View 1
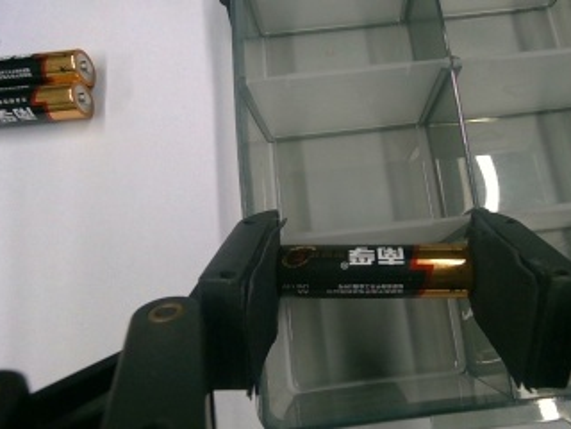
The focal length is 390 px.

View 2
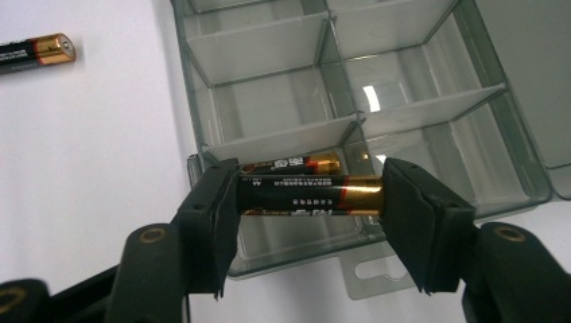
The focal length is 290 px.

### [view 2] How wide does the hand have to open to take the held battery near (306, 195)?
11 millimeters.

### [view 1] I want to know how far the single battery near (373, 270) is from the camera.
84 millimeters.

